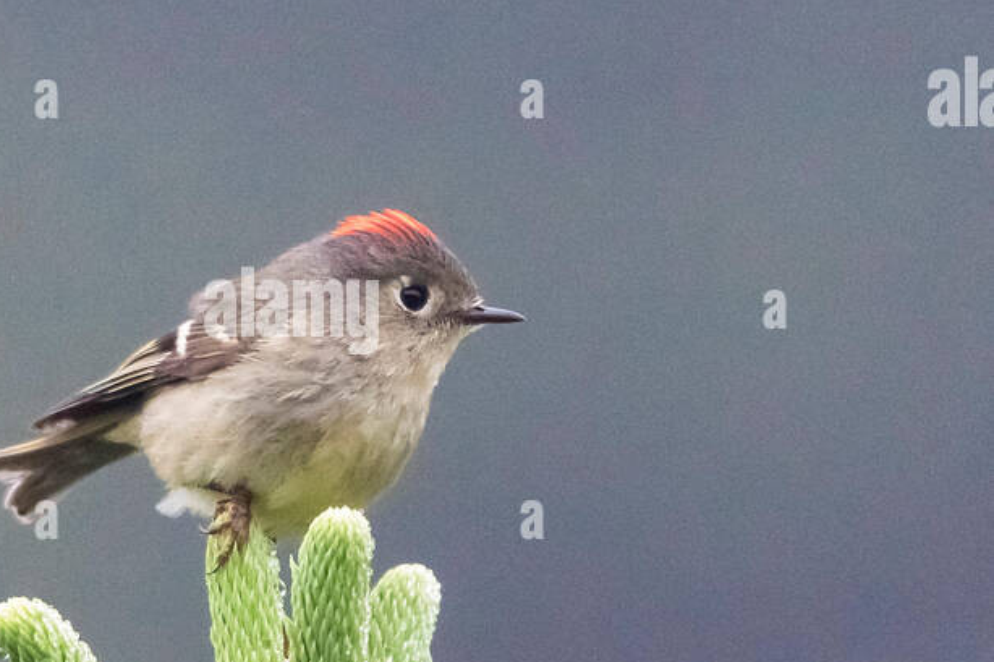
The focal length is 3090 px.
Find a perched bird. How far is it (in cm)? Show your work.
Pixel: (271, 382)
Endpoints: (10, 504), (478, 293)
Apparent size = sqrt((478 - 10)^2 + (504 - 293)^2) = 513 px
Real size ≈ 8.7 cm
Distance = focal length * real size / apparent size = 3090 * 8.7 / 513 = 52.4 cm
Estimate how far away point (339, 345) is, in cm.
51.7
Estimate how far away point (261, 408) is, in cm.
50.9
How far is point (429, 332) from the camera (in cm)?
53.3
